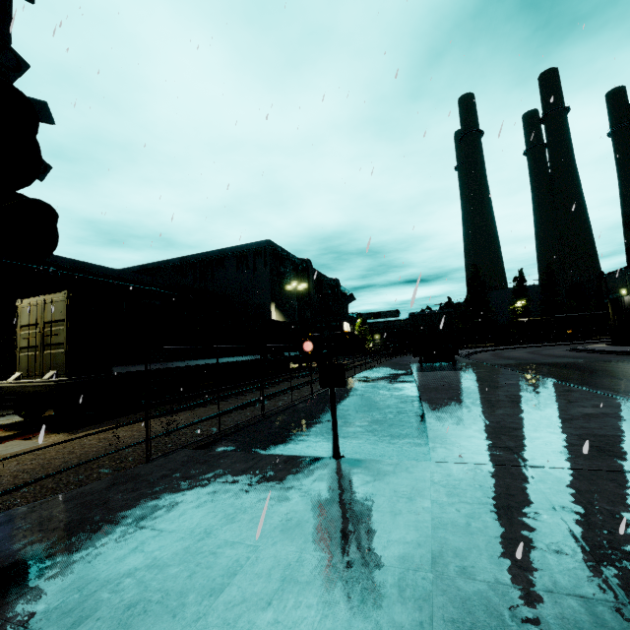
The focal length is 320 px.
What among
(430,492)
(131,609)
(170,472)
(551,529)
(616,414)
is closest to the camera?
(131,609)

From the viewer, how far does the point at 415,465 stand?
4777 mm

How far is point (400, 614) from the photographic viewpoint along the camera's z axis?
2.16 metres

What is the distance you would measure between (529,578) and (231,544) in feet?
8.38

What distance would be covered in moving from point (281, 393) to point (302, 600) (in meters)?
11.0

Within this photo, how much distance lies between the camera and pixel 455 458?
194 inches

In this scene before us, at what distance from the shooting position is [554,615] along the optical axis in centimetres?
207

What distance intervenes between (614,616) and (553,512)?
135cm

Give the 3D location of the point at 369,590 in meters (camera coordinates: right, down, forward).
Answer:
(0.42, 2.09, 2.40)

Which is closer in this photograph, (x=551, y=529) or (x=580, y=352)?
(x=551, y=529)

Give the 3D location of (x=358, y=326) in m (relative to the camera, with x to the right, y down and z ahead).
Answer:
(10.39, 2.69, 74.75)

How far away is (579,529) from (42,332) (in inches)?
522

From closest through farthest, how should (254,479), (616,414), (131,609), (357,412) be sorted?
(131,609), (254,479), (616,414), (357,412)

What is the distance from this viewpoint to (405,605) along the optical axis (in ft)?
7.32

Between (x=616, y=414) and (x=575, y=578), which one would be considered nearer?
(x=575, y=578)

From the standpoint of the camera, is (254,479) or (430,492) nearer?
(430,492)

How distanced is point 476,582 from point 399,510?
3.80 ft

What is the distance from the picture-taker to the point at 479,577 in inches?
96.5

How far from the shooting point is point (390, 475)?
14.6 ft

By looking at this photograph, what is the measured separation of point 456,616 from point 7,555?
13.7 ft

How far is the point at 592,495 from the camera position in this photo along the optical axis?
355cm

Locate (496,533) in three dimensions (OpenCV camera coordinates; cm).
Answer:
(173, 207, 299)

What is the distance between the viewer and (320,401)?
1208 cm
